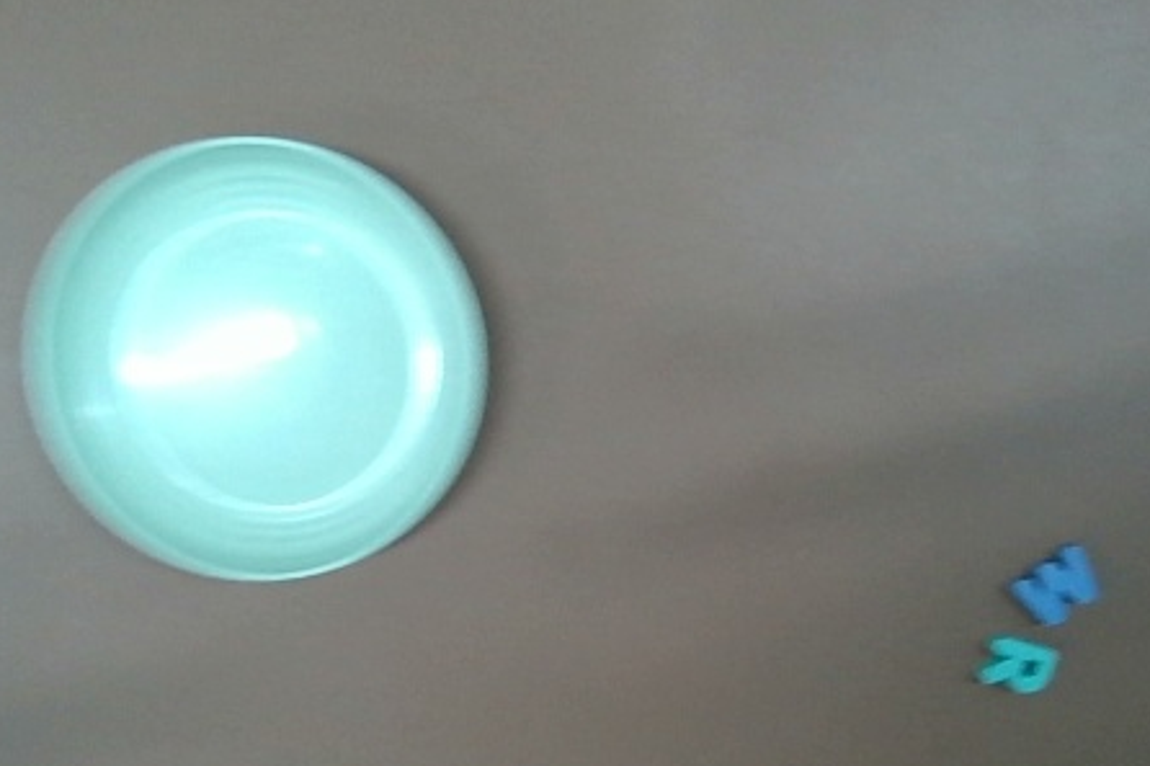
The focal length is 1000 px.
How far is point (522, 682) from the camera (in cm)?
50.7
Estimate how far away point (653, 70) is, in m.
0.47
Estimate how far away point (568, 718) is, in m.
0.51
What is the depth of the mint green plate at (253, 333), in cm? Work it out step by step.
True size ≈ 20.6 cm
Opposite edges: (24, 358), (486, 358)
Size in the image = 486 − 24 = 462 px
Distance from the camera = focal length × true size / size in the image = 1000 × 20.6 / 462 = 44.6 cm
